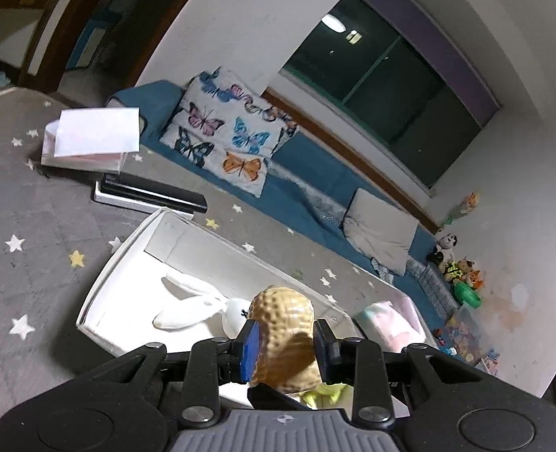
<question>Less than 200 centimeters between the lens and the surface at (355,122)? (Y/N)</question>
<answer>N</answer>
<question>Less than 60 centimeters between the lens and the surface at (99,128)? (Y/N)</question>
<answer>Y</answer>
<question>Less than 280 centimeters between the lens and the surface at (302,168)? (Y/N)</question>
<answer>Y</answer>
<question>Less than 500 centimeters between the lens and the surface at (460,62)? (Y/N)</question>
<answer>Y</answer>
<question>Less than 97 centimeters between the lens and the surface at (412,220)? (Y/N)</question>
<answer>N</answer>
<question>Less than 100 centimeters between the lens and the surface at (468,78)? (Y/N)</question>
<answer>N</answer>
